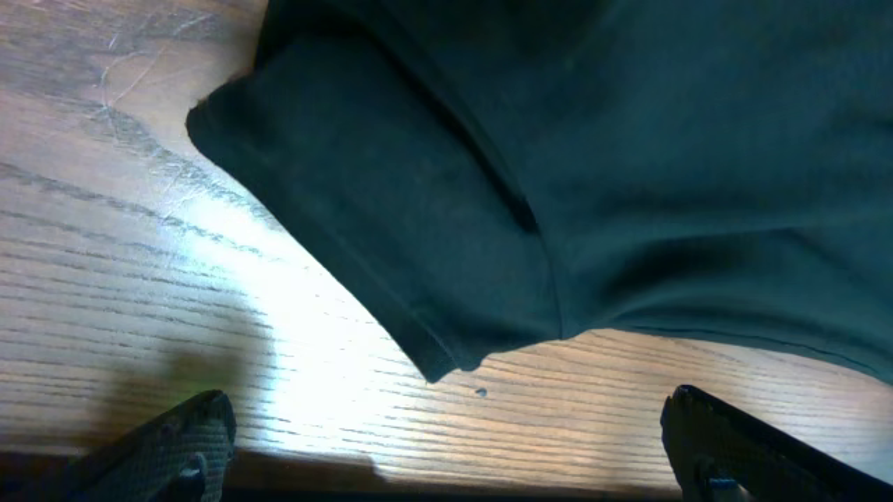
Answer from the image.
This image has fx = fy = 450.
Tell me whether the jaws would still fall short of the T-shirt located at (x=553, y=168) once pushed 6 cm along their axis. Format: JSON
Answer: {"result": true}
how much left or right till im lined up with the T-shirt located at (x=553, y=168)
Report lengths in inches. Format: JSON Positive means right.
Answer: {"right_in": 1.8}
